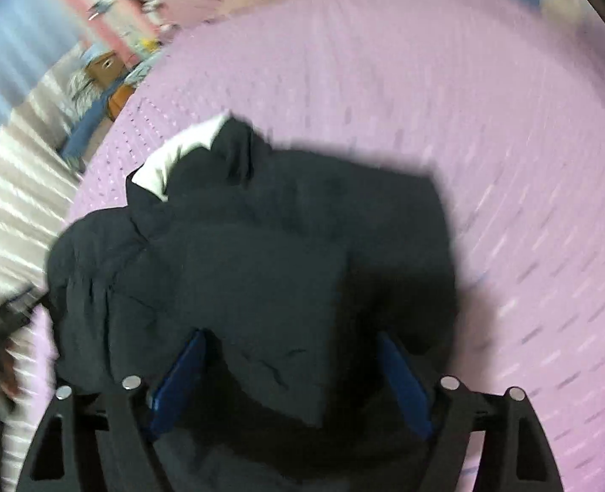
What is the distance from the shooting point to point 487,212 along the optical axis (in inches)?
6.08

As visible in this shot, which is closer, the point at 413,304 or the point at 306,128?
the point at 413,304

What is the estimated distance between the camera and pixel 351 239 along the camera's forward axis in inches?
5.61

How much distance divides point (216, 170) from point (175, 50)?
957 mm

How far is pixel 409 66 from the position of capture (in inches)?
9.54

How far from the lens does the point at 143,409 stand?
0.188 feet

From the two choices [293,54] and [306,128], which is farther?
[293,54]

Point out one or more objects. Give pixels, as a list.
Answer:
- garment (268, 256)

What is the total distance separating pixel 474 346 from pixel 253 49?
55.9 centimetres

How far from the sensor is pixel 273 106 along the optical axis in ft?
0.930

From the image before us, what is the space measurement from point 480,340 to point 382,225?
0.095m

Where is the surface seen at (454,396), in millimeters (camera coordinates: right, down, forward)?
(48, 46, 62)

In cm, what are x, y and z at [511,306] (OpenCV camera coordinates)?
(13.6, 3.6, 12.6)

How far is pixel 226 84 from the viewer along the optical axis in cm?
36.3

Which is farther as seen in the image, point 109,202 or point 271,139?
point 109,202

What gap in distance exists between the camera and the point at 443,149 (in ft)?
0.610

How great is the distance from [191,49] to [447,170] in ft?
2.776

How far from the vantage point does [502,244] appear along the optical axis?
0.143m
